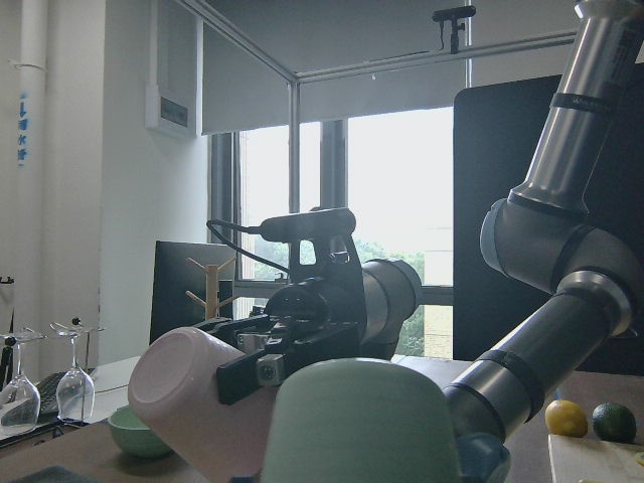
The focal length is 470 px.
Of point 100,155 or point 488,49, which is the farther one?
point 100,155

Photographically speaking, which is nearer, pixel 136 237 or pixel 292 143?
pixel 292 143

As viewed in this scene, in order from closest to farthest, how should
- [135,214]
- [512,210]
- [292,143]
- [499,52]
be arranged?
[512,210], [499,52], [292,143], [135,214]

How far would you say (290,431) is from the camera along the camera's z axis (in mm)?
125

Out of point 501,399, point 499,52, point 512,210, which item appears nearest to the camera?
point 501,399

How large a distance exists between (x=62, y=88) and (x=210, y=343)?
8.847 feet

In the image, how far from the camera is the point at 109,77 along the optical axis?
8.038ft

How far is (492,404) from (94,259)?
7.789ft

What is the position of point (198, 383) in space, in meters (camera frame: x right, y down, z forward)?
(-0.069, 0.078, 0.261)

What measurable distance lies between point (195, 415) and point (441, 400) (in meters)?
0.174

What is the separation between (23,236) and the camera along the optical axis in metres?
2.395

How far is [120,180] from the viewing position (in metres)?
2.526

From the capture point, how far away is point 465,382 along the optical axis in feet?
1.435

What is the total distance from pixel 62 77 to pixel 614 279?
2.740 metres

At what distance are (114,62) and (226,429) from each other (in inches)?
105.32

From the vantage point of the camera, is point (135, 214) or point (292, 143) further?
point (135, 214)

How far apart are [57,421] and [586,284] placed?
1124 mm

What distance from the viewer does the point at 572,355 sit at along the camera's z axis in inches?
18.44

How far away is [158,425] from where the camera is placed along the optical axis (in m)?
0.259

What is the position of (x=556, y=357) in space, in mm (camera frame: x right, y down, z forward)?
(230, 111, 459)

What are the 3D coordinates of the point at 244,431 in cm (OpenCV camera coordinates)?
(-4.7, 11.2, 28.0)

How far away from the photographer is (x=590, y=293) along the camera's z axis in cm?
51.2

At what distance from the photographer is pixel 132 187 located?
8.581 feet
